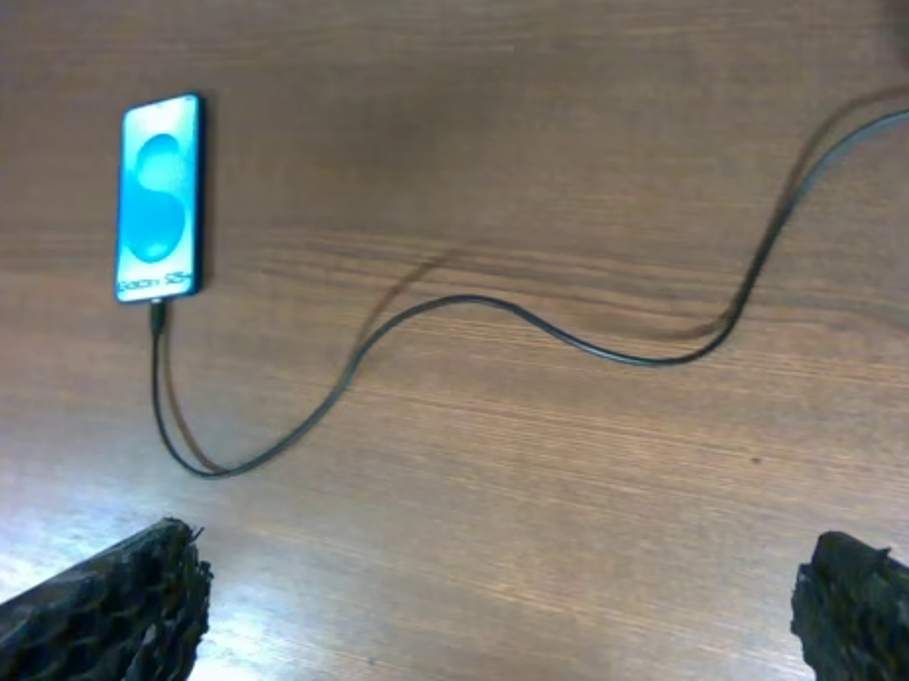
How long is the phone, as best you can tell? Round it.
16 cm

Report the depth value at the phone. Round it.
49 cm

